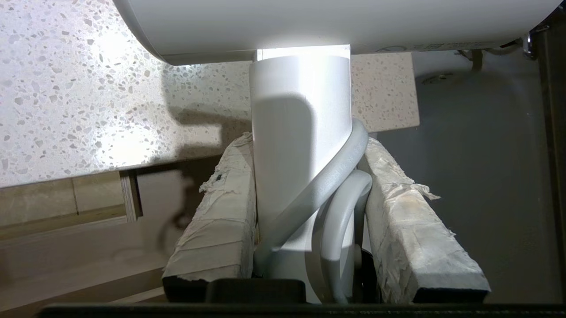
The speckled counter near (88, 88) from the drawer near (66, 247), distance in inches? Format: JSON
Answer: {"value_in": 26}
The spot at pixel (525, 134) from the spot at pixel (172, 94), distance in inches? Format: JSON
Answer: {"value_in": 42}
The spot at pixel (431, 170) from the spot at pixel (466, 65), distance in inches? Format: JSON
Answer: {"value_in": 16}
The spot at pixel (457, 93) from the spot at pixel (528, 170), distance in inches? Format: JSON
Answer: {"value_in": 13}
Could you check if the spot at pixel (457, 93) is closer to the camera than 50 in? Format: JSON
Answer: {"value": true}
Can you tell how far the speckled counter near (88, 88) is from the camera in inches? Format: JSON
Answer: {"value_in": 9}
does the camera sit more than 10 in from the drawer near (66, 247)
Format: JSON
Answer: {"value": true}
